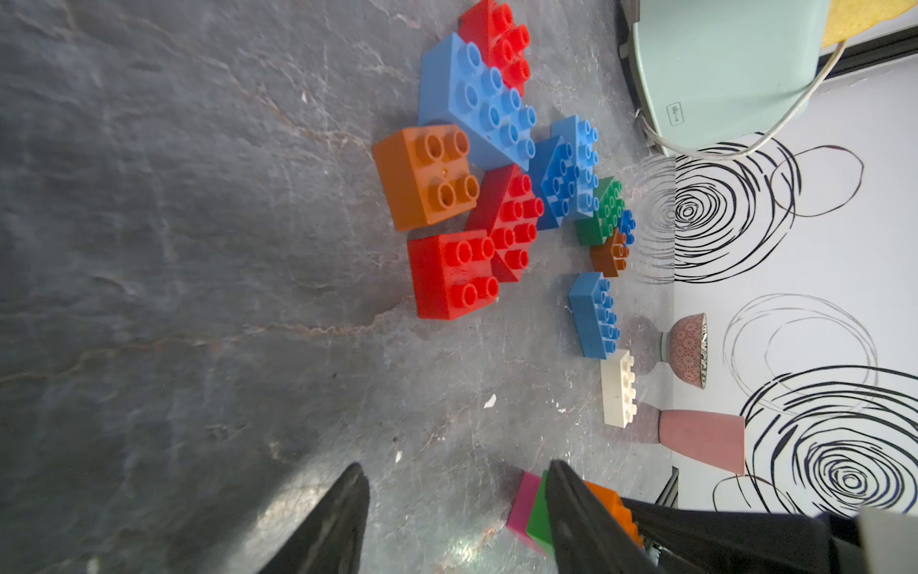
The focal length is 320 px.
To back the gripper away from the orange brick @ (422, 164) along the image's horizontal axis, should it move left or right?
right
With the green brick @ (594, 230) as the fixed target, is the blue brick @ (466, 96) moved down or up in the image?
down
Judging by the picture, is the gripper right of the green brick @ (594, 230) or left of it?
left
